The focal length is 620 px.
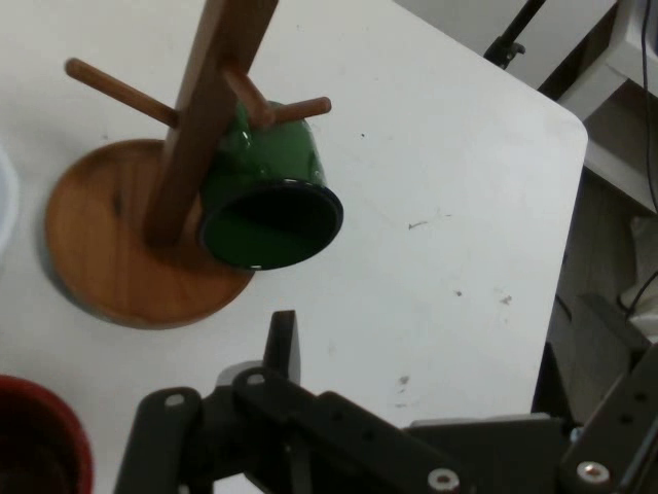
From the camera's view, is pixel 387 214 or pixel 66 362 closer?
pixel 66 362

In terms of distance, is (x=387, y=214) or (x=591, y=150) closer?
(x=387, y=214)

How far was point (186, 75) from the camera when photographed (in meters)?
0.32

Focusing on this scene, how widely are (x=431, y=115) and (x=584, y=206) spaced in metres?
1.01

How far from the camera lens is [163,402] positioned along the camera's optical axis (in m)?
0.13

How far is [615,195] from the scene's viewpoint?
1.57 metres

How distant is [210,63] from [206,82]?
0.55 inches

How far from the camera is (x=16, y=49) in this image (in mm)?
488

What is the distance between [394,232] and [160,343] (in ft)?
0.74

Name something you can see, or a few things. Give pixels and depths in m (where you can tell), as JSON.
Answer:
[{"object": "tree post", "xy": [200, 135], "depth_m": 0.331}, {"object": "green mug", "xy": [270, 193]}]

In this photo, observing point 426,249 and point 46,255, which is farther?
point 426,249

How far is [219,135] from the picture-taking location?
33.4 centimetres

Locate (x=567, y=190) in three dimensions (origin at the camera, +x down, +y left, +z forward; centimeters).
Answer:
(-5.8, -24.7, 65.1)

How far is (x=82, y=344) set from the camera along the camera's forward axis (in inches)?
15.71

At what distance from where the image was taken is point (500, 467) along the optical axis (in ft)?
0.34

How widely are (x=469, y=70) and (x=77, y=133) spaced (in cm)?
42.5

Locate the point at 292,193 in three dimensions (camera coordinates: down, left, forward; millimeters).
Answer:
(-35, 25, 418)

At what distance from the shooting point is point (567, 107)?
3.781 ft
